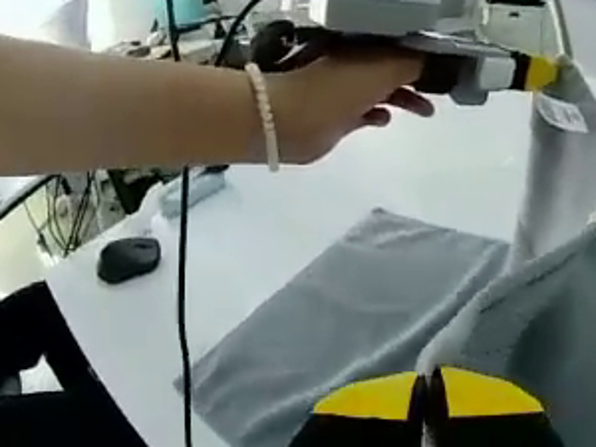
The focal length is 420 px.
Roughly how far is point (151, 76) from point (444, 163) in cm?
52.2

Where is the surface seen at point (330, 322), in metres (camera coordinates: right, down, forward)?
(0.029, 0.096, 0.399)

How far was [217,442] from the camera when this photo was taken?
31.4 cm

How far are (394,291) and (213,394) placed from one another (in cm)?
20.5

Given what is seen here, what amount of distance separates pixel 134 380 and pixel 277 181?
0.390 m

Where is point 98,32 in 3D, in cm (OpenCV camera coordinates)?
(-226.5, -188.5, 381.1)

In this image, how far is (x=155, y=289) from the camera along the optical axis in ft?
1.641

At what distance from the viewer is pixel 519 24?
89.30 inches

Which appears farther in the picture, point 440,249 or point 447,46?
point 440,249

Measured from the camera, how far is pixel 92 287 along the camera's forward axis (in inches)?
20.70

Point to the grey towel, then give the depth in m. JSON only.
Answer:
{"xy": [354, 316], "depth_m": 0.398}

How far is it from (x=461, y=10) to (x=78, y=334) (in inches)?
99.05

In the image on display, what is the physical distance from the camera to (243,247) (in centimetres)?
53.5

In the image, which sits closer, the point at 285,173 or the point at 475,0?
the point at 285,173

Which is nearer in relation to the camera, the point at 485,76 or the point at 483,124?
the point at 485,76

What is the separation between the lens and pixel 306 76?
0.213 m

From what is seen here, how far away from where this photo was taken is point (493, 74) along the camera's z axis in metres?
0.221

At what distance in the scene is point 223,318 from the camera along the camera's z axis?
1.430 ft
